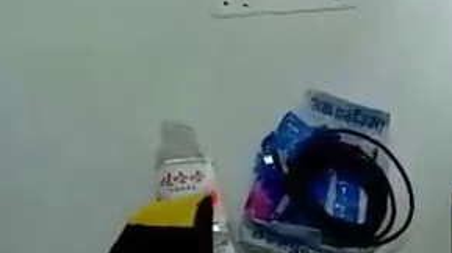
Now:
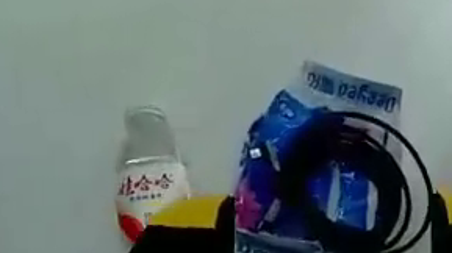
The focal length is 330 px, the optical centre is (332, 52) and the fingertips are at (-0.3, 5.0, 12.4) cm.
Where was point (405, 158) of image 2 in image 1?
[391, 169]
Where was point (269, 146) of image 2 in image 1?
[280, 153]
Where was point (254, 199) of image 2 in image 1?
[266, 195]
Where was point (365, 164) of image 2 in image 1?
[357, 173]
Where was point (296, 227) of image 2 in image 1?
[301, 218]
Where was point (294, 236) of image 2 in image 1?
[300, 224]
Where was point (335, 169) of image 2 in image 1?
[333, 175]
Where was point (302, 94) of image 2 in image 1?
[306, 115]
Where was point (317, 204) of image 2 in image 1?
[318, 201]
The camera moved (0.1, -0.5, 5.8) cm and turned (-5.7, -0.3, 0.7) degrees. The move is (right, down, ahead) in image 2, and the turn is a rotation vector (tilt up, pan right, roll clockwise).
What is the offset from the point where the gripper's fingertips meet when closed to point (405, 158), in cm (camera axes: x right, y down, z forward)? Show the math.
In image 1: (391, 169)
Lens distortion: too large to triangulate
Estimated depth ≈ 29.7 cm
Right of the camera ≈ 7.0 cm
Down from the camera ≈ 10.0 cm
Offset = (right, down, depth) − fingertips = (7.0, 10.0, 29.7) − (-0.3, 5.0, 12.4) = (7.3, 5.0, 17.3) cm
Between the fingers? no
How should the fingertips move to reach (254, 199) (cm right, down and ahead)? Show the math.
In image 1: (266, 195)
Lens distortion: large, but it mostly cancels out here
With the camera's turn undone = (266, 195) rotated by (5.7, 0.3, -0.7) degrees = (272, 158)
Parallax in y = 158 − 199 = -41 px
Pixels from centre = 158 − 52 = 106 px
Depth = (focal length × move down − pixels from centre × move ahead) ÷ parallax = (330 × (-0.5) − 106 × 5.8) ÷ (-41) = (-165 − 614.8) ÷ (-41) = -779.8 ÷ (-41) = 19.0 cm
Right of the camera ≈ -5.0 cm
Down from the camera ≈ 9.3 cm
Offset = (right, down, depth) − fingertips = (-5.0, 9.3, 19.0) − (-0.3, 5.0, 12.4) = (-4.7, 4.3, 6.6) cm
Between the fingers? no
